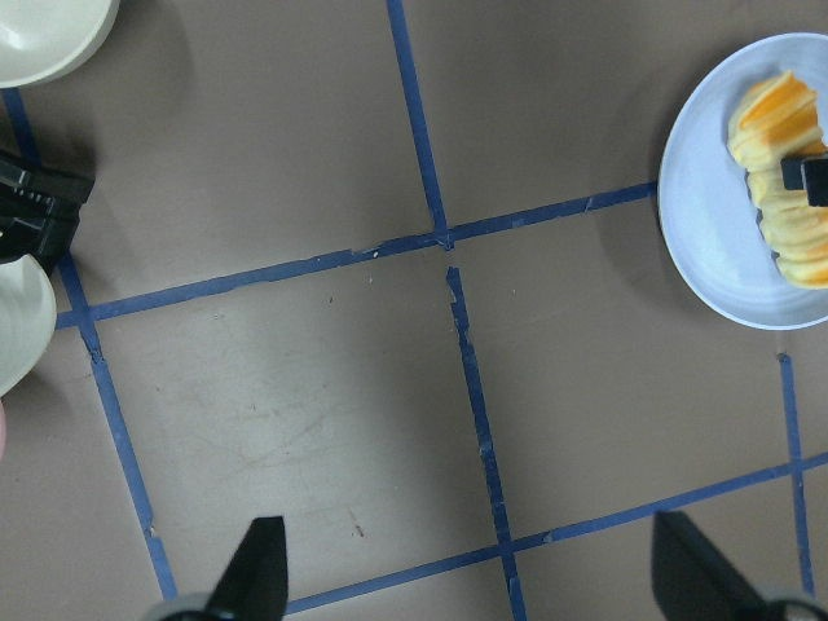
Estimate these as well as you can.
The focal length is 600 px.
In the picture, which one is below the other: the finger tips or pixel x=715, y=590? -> Pixel x=715, y=590.
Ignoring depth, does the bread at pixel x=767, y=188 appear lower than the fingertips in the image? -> No.
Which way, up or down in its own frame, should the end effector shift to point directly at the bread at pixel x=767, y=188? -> Up.
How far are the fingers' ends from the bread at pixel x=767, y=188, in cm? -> 36.7 centimeters.
